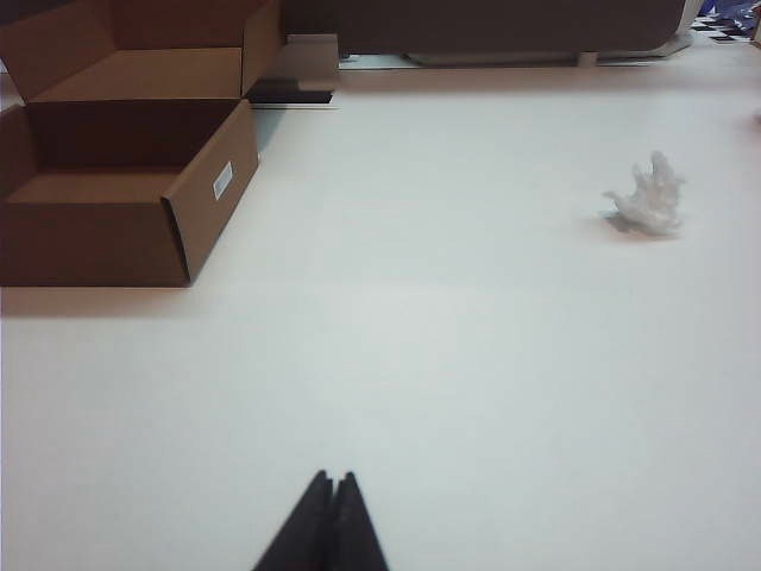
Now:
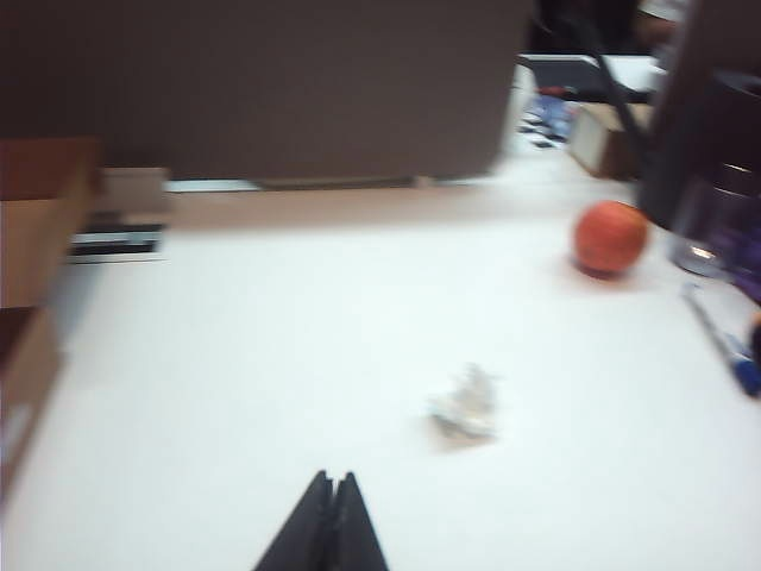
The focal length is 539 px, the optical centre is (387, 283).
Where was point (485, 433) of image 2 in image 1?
[667, 231]
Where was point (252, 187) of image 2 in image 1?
[413, 65]
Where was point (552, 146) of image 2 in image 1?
[731, 40]
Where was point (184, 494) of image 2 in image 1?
[365, 248]
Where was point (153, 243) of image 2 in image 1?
[326, 97]
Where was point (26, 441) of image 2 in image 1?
[230, 201]
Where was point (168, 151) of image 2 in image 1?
[340, 21]
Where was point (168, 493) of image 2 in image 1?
[350, 246]
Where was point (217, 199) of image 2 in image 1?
[379, 73]
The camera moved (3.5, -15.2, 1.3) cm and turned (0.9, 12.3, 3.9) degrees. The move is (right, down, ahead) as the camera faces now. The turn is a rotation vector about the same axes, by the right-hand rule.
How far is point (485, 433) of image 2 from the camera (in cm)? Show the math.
In image 1: (667, 231)
Lens distortion: small
Corrected for the turn = (667, 231) rotated by (-0.9, -12.3, -3.9) degrees = (529, 230)
Parallax in y = 230 - 433 = -203 px
Pixels from centre = 230 - 283 = -53 px
Depth = (focal length × move down - pixels from centre × move ahead) / parallax = (539 × (-15.2) - (-53) × 1.3) / (-203) = (-8192.8 - (-68.9)) / (-203) = -8123.9 / (-203) = 40.0 cm
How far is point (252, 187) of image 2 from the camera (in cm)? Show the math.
In image 1: (413, 65)
Lens distortion: small
Corrected for the turn = (413, 65) rotated by (-0.9, -12.3, -3.9) degrees = (282, 74)
Parallax in y = 74 - 187 = -113 px
Pixels from centre = 74 - 283 = -209 px
Depth = (focal length × move down - pixels from centre × move ahead) / parallax = (539 × (-15.2) - (-209) × 1.3) / (-113) = (-8192.8 - (-271.7)) / (-113) = -7921.1 / (-113) = 70.1 cm
